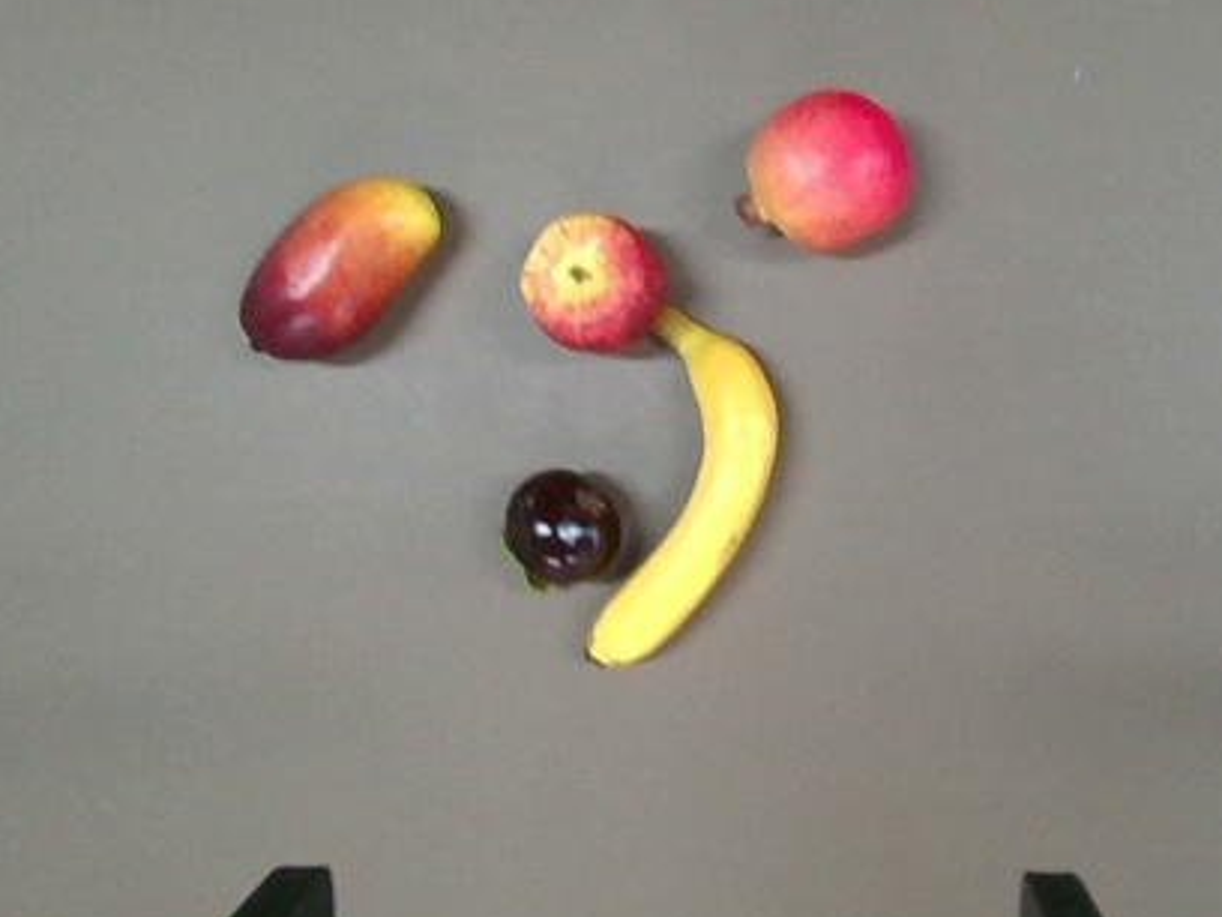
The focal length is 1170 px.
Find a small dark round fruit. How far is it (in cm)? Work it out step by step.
Location: (564, 522)
Edges: (504, 528), (618, 528)
Span in the image = 618 - 504 = 114 px
Actual span ≈ 5.8 cm
Distance from the camera = focal length · actual span / span in the image = 1170 · 5.8 / 114 = 59.5 cm
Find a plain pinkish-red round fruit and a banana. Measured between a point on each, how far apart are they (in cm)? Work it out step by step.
Plain pinkish-red round fruit: pixel (831, 163), depth ≈ 54.1 cm
Banana: pixel (675, 576), depth ≈ 59.6 cm
Difference in the image plane ≈ 21.1 cm
Depth difference = 59.6 - 54.1 = 5.5 cm
Distance = √(difference in the image plane² + depth difference²) = √(21.1² + 5.5²) = 21.8 cm
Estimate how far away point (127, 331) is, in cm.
66.4
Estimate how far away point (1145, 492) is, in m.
0.598
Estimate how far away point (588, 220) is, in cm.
56.8
